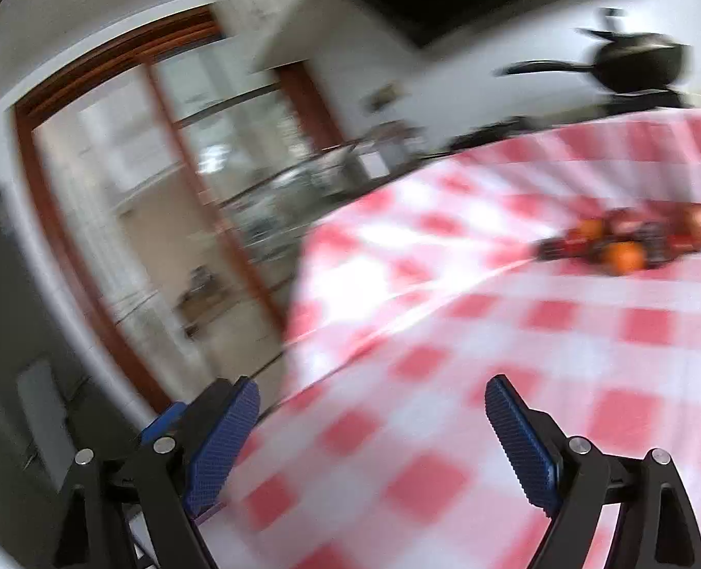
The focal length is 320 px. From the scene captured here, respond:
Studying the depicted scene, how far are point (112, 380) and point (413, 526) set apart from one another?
155.5 cm

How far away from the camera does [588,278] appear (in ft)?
1.099

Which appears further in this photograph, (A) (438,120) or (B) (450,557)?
(A) (438,120)

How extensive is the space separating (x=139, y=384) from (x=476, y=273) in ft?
5.209

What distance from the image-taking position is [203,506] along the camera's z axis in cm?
6.1

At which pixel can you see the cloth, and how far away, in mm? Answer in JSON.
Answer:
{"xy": [474, 444], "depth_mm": 232}

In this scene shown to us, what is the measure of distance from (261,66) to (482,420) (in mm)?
1737

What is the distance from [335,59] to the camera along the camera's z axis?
1.297m

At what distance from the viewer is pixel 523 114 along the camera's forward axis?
2.684ft

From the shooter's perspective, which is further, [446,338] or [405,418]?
[446,338]

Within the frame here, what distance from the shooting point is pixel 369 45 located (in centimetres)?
110.8

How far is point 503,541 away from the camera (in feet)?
0.465

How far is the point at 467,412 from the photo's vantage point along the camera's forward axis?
268mm

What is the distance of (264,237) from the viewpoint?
1.562m

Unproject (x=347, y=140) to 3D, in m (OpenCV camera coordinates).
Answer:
(-0.026, -0.774, 1.595)

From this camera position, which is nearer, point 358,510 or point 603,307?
point 358,510

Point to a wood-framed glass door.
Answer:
(130, 202)

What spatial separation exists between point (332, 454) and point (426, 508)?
12.6 centimetres

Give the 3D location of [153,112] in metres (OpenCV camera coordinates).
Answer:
(-1.077, -0.934, 1.296)
